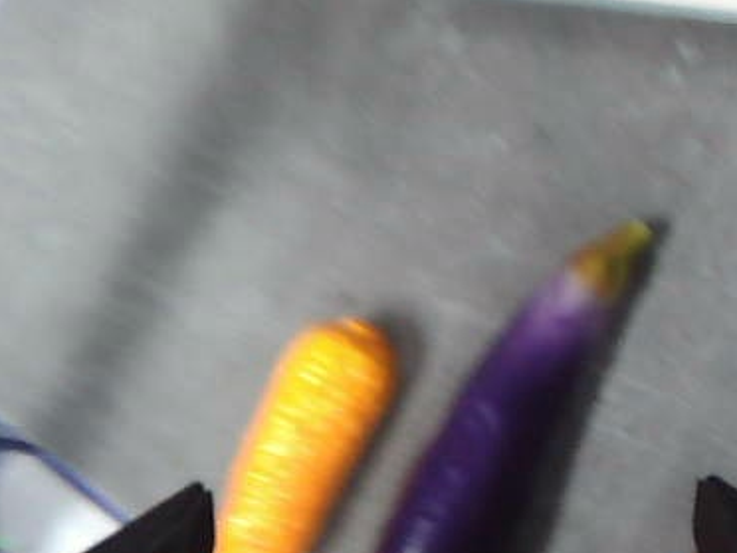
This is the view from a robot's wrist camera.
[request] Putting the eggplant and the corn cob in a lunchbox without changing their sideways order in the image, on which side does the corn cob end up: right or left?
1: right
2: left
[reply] 2
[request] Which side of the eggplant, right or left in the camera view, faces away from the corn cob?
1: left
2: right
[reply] 2
